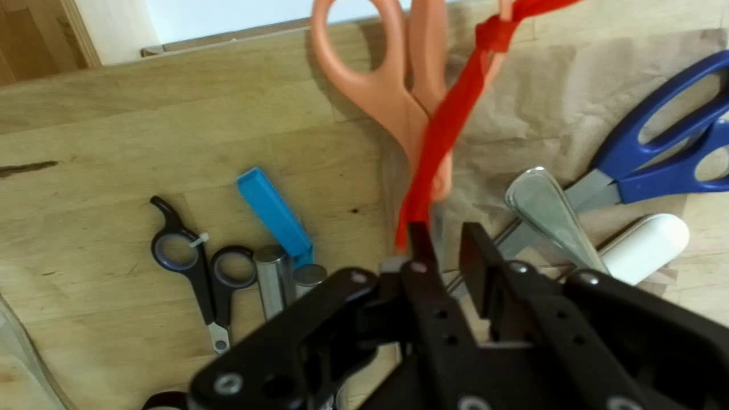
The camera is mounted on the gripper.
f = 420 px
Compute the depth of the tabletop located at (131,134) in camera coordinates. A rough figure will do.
about 8 inches
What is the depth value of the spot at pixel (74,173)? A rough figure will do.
about 9 inches
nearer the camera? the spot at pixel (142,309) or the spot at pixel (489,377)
the spot at pixel (489,377)
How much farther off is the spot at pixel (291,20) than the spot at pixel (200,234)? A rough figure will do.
about 5 inches
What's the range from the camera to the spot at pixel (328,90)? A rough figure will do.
about 8 inches
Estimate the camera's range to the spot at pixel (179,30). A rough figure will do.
about 15 inches
